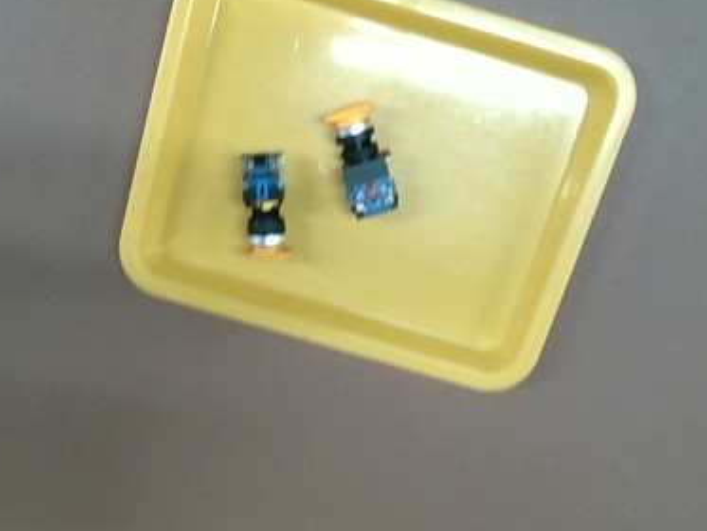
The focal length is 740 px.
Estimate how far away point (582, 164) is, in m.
0.53
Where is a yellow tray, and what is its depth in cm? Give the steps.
Position in the image: (503, 114)
Edges: (151, 103), (586, 230)
Span in pixels = √((586 - 151)² + (230 - 103)²) = 453 px
Real span ≈ 32.9 cm
Distance = focal length × real span / span in pixels = 740 × 32.9 / 453 = 53.7 cm
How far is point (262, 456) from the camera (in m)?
0.62
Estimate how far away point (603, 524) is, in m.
0.61
